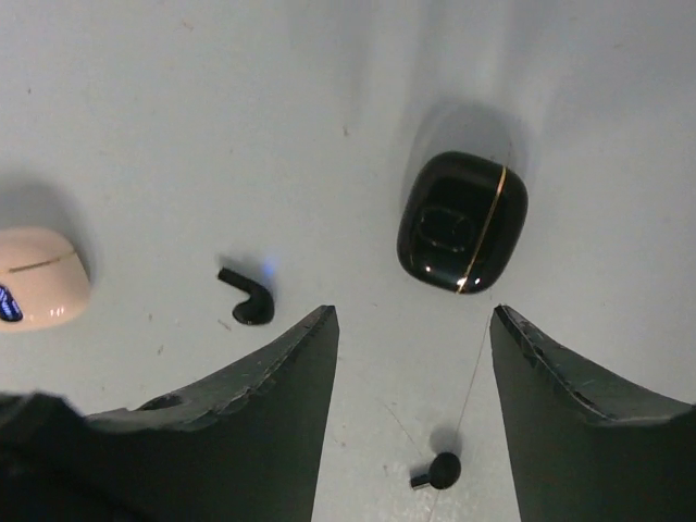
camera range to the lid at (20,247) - 19.1 cm.
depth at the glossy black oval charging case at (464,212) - 17.2 cm.
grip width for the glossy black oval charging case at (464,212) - 4.3 cm.
